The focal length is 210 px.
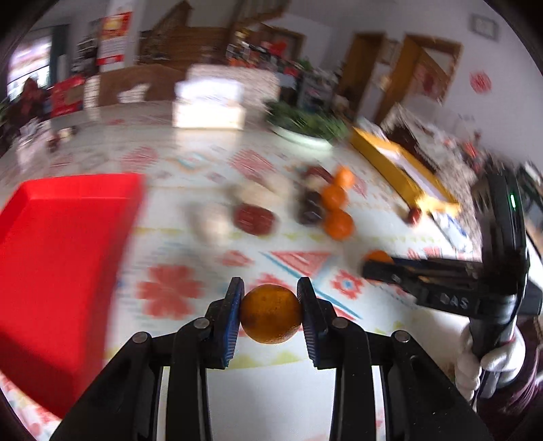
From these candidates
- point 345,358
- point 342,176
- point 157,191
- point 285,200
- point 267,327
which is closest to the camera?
point 345,358

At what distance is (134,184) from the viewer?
187mm

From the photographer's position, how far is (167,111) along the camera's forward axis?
444 millimetres

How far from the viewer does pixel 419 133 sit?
1211 mm

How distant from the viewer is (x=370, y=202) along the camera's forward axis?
0.319m

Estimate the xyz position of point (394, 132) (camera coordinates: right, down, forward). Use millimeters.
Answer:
(1102, -858, 1487)

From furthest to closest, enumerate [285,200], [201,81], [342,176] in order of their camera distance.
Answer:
[201,81]
[342,176]
[285,200]

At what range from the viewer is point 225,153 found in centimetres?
32.0

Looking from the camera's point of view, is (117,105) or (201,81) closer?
(201,81)

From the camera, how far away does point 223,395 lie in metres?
0.103

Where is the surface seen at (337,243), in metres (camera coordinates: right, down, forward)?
(0.077, 0.017, 0.231)

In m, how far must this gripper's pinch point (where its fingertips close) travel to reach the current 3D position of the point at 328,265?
0.094

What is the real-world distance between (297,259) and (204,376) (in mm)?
156

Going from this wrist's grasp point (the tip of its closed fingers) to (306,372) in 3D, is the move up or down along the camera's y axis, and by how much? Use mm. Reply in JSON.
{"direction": "down", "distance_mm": 72}

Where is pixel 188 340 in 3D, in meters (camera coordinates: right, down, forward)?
(-0.030, 0.041, 0.065)

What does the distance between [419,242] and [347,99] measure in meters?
3.797

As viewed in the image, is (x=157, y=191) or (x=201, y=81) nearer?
(x=157, y=191)

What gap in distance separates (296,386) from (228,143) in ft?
1.200

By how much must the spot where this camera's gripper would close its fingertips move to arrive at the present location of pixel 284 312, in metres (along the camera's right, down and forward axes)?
(0.007, 0.008, -0.030)

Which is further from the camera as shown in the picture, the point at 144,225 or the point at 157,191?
the point at 157,191

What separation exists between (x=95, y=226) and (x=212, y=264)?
0.451 ft

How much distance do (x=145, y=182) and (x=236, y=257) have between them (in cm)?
16.1

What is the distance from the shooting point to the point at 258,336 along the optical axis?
9.8 centimetres

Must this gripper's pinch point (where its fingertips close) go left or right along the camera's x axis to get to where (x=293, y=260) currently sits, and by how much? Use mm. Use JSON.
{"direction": "right", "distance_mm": 22}

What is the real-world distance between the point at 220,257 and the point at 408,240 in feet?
0.899

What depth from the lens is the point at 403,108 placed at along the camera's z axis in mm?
1340

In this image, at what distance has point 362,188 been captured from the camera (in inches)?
13.73
